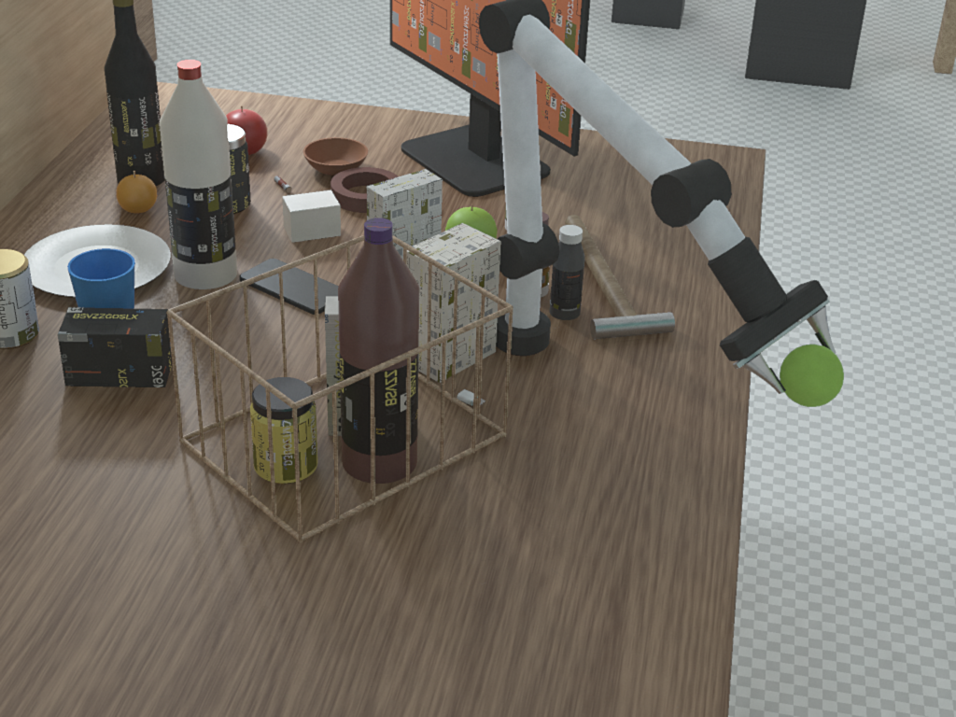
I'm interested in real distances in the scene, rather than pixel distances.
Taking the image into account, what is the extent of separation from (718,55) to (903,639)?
8.731ft

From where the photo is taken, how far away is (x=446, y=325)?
1.790 m

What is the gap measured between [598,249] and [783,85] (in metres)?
2.614

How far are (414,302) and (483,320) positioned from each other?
0.097 m

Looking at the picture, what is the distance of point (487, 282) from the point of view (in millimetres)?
1817

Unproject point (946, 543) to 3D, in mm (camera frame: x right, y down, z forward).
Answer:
(866, 343, 2676)

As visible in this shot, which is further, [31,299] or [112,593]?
[31,299]

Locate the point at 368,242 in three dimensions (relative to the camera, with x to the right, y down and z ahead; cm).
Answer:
(-11.5, -12.2, 152.0)

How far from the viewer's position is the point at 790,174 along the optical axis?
3.967 metres

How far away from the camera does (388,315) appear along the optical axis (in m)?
1.533

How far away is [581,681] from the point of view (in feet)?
4.615

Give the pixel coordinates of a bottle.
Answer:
(133,101)

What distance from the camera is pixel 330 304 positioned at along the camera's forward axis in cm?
165.1

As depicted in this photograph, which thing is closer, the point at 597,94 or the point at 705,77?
the point at 597,94

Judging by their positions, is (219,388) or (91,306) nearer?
(219,388)

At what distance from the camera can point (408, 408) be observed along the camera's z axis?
62.60 inches

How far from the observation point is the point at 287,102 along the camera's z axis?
100.24 inches

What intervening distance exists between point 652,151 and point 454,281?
13.29 inches

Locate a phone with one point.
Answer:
[292, 286]
